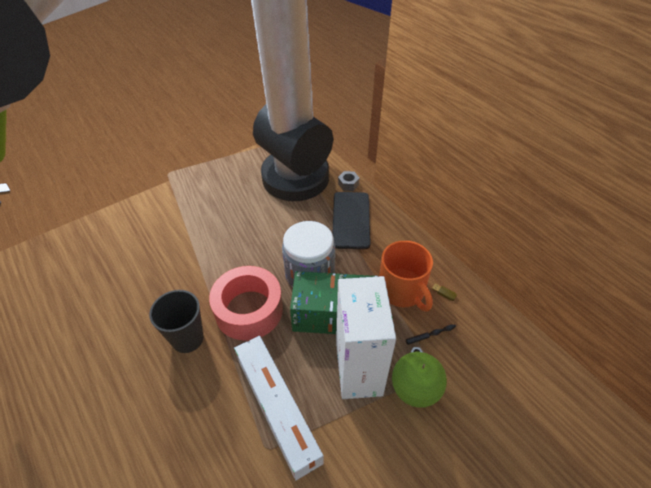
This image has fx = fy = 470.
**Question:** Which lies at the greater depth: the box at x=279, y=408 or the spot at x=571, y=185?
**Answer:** the spot at x=571, y=185

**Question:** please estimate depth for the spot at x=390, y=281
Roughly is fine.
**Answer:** 748 mm

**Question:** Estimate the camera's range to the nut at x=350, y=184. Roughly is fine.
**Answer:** 957 mm

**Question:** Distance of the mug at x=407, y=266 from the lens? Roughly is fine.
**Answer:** 823 mm

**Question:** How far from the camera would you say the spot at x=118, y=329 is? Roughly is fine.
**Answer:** 759 mm

